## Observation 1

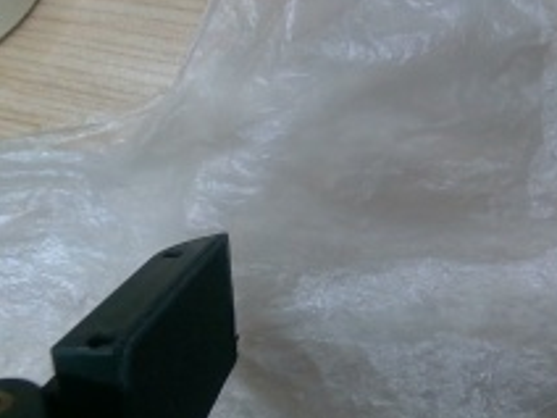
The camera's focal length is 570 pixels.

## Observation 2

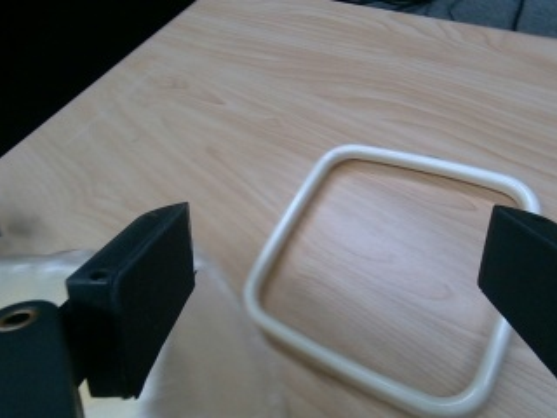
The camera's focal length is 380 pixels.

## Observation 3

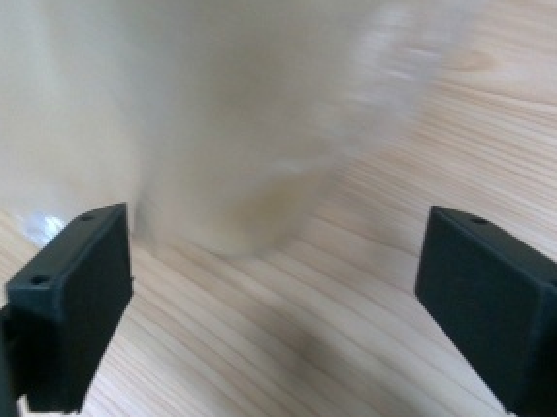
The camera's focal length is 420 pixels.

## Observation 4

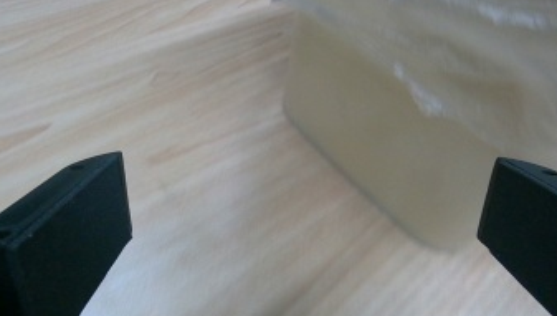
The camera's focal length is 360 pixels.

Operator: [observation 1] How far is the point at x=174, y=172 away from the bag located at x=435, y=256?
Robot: 58mm.
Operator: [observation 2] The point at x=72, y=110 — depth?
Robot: 513mm.
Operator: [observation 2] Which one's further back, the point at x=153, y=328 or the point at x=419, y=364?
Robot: The point at x=419, y=364.
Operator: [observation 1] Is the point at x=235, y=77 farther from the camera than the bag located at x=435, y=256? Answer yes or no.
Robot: Yes.
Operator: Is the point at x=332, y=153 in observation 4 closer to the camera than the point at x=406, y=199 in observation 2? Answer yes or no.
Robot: Yes.
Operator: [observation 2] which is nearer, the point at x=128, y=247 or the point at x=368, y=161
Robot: The point at x=128, y=247.
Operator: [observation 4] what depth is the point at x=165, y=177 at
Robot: 189mm.
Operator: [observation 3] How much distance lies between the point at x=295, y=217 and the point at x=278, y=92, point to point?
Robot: 63mm.
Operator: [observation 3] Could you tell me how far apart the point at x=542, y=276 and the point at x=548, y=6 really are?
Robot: 184mm.
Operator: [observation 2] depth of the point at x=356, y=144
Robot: 318mm.
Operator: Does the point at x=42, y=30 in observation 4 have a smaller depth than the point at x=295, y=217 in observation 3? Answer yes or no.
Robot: No.
